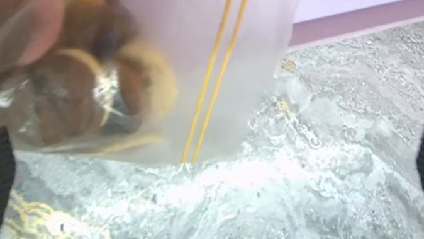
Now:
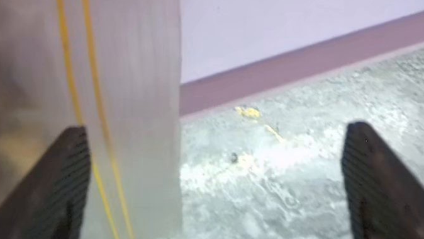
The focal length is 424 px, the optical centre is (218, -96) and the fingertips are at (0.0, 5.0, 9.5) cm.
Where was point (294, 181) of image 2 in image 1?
[318, 125]
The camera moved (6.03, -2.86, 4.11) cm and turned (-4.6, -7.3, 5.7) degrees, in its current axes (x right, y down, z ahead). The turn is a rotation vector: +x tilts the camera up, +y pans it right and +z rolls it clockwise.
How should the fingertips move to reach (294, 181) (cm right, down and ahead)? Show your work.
In image 1: (318, 125)
Lens distortion: small
With the camera's turn undone = (318, 125) rotated by (4.6, 7.3, -5.7) degrees = (392, 78)
Shift in y = 78 − 181 = -103 px
Pixels from centre = 78 − (-96) = 174 px
Depth = (focal length × move down − pixels from centre × move ahead) / shift = (424 × (-2.86) − 174 × 4.11) / (-103) = (-1212.64 − 715.14) / (-103) = -1927.78 / (-103) = 18.7 cm
Right of the camera ≈ 3.4 cm
Down from the camera ≈ 11.5 cm
Offset = (right, down, depth) − fingertips = (3.4, 11.5, 18.7) − (0.0, 5.0, 9.5) = (3.4, 6.5, 9.2) cm
If I closed now, would that point be between the fingertips? no
